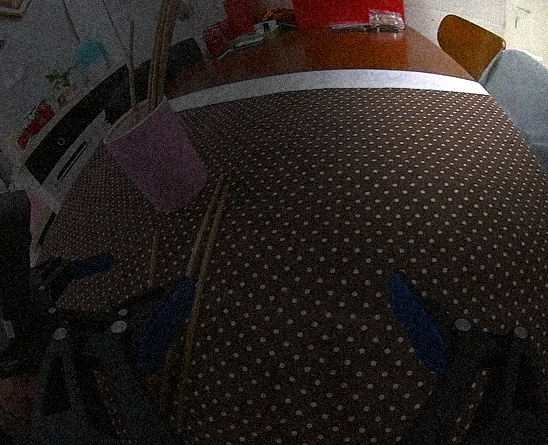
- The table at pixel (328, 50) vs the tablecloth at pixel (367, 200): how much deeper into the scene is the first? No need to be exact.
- 25 cm
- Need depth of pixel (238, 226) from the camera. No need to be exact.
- 21 cm
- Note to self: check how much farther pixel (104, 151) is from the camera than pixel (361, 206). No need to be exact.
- 23 cm
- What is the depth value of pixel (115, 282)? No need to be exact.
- 22 cm
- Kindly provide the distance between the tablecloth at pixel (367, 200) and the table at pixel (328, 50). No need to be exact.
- 46 cm
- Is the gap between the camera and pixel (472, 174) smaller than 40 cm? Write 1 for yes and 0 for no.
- 1
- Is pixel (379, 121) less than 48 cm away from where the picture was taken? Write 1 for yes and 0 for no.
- 1
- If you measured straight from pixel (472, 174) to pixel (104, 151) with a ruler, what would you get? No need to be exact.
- 63 cm
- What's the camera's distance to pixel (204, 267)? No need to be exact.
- 19 cm
